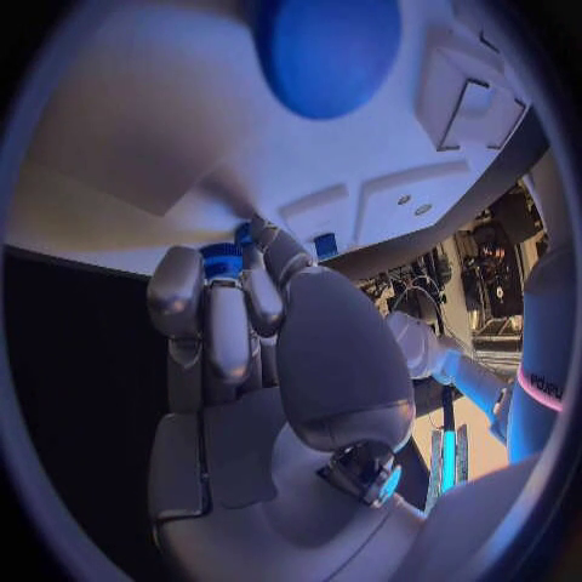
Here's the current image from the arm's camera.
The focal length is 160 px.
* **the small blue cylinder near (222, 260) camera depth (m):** 0.146
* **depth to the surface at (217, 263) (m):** 0.148
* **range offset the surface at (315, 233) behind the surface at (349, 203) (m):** 0.030
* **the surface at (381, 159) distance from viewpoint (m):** 0.083
